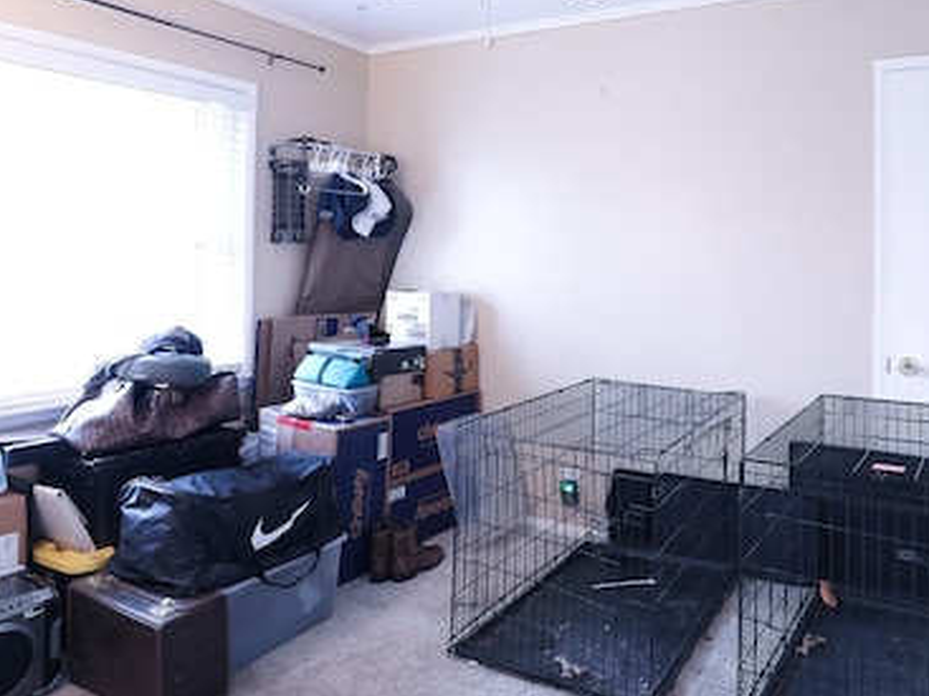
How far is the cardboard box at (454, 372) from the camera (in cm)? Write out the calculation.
Endpoints: (424, 372), (479, 372)
True size ≈ 28.7 cm
Size in the image = 479 - 424 = 55 px
Focal length ≈ 720 px
Distance from the camera = focal length × true size / size in the image = 720 × 28.7 / 55 = 375.7 cm
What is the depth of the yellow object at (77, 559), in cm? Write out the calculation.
Endpoints: (31, 557), (108, 564)
True size ≈ 26.3 cm
Size in the image = √((108 - 31)² + (564 - 557)²) = 77 px
Distance from the camera = focal length × true size / size in the image = 720 × 26.3 / 77 = 245.9 cm
